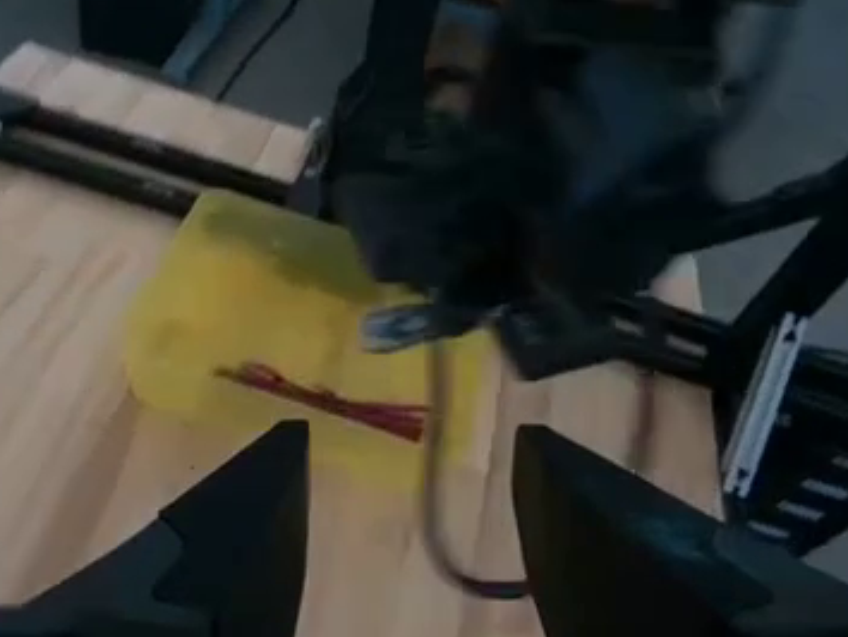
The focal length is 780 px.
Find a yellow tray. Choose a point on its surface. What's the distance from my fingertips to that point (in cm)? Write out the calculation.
Where the fingertips would meet: pixel (424, 469), depth: about 11.0 cm
Yellow tray: pixel (259, 293), depth: about 67.1 cm
Forward = object depth - fingertip depth = 67.1 - 11.0 = 56.1 cm
Right of the fingertips: about -9.0 cm
Down from the fingertips: about -5.4 cm
Distance = sqrt(forward^2 + right^2 + down^2) = sqrt(56.1^2 + (-9.0)^2 + (-5.4)^2) = 57.1 cm
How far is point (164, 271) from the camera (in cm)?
63.3
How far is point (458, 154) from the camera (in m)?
0.36
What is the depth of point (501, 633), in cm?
51.8
